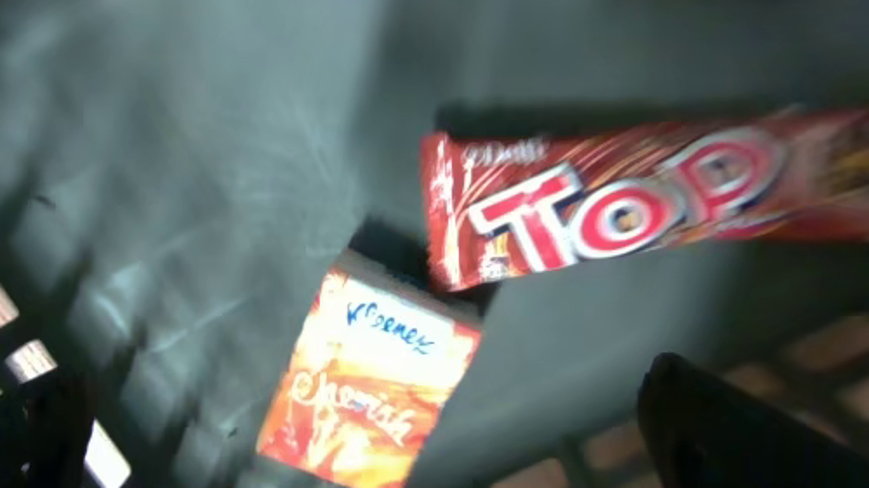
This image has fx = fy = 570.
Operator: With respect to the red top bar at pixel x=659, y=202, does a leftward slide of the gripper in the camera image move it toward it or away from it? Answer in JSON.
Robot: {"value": "away from it"}
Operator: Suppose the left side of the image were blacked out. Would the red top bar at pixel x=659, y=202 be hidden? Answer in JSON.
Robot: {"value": "no"}
